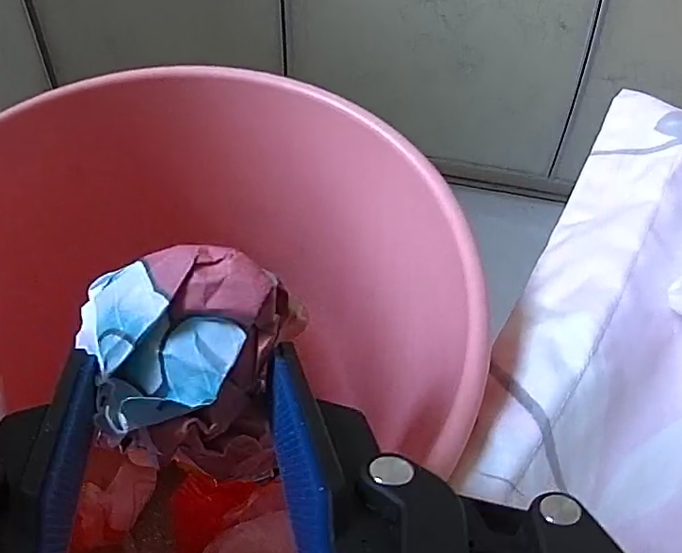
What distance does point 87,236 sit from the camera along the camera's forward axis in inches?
10.36

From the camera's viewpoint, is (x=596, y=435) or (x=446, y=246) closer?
(x=596, y=435)

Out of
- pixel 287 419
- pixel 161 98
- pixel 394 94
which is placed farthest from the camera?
pixel 394 94

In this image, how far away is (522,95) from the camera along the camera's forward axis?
2.345 ft

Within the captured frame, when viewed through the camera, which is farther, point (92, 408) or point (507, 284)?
point (507, 284)

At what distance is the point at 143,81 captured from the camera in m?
0.225

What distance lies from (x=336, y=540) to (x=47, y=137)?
21.9 centimetres

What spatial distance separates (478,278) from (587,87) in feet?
2.106

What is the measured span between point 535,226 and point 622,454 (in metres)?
0.705

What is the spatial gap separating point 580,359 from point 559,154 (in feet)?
2.285

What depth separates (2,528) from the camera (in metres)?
0.061

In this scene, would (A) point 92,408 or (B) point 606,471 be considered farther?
(B) point 606,471

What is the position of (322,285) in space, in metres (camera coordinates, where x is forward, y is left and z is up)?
(0.283, 0.009, -0.004)

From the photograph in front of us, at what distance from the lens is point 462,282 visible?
17.1cm

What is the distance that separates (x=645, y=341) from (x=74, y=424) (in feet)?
0.545

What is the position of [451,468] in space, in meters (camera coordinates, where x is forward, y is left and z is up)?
(0.136, -0.029, -0.047)

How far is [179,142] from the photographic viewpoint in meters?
0.248

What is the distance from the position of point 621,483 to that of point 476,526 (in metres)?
0.097

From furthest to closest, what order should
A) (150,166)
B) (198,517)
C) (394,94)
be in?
(394,94)
(198,517)
(150,166)

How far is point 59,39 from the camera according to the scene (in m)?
0.719

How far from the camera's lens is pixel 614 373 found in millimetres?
161

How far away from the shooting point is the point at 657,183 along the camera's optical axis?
0.206 m

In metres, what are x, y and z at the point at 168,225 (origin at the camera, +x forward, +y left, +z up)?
(0.282, 0.087, 0.026)
